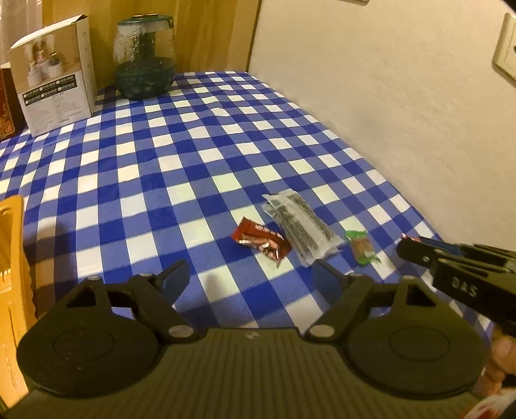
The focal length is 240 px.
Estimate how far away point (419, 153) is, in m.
0.28
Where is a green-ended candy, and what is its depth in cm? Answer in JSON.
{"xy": [361, 248], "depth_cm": 22.4}
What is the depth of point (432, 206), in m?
0.28
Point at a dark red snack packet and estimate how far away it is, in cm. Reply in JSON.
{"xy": [261, 241], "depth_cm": 21.3}
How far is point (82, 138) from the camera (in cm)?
29.7
